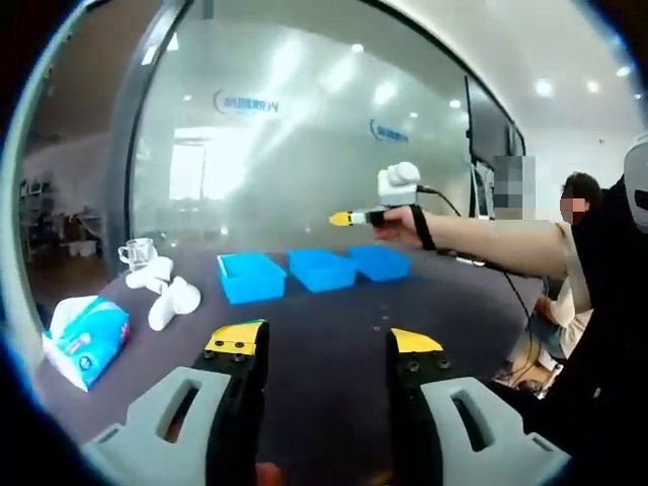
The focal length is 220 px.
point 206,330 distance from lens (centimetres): 25
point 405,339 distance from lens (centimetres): 9
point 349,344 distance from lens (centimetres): 26
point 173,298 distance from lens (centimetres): 27
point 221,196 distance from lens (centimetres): 63
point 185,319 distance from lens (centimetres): 27
